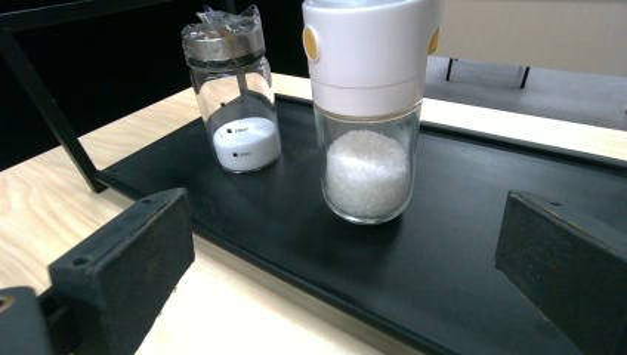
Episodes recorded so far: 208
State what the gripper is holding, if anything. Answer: The gripper is open and isn't holding anything.
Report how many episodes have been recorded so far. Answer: 208 episodes
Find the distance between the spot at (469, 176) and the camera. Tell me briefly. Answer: In camera coordinates, the spot at (469, 176) has a depth of 241mm.
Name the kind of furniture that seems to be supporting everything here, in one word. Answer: Table
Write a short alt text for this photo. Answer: Two glass containers of white contents stand on a black tray in front of an open gripper.
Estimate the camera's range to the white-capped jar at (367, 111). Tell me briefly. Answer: The estimated depth of the white-capped jar at (367, 111) from the camera is 154mm.
